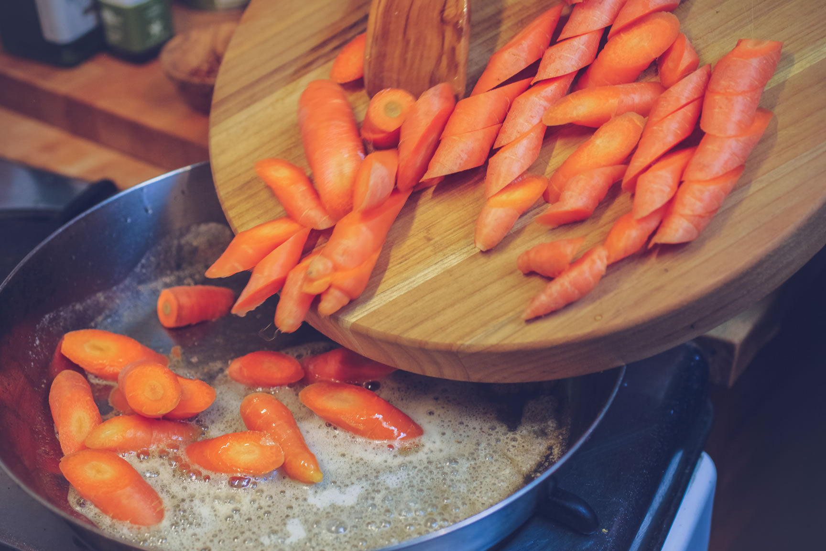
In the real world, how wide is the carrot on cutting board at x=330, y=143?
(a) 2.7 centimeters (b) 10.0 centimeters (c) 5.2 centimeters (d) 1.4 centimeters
a

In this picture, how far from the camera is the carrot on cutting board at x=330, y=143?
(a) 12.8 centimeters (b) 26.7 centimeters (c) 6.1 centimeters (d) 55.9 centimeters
d

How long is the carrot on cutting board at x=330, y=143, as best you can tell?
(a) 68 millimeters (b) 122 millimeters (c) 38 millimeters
a

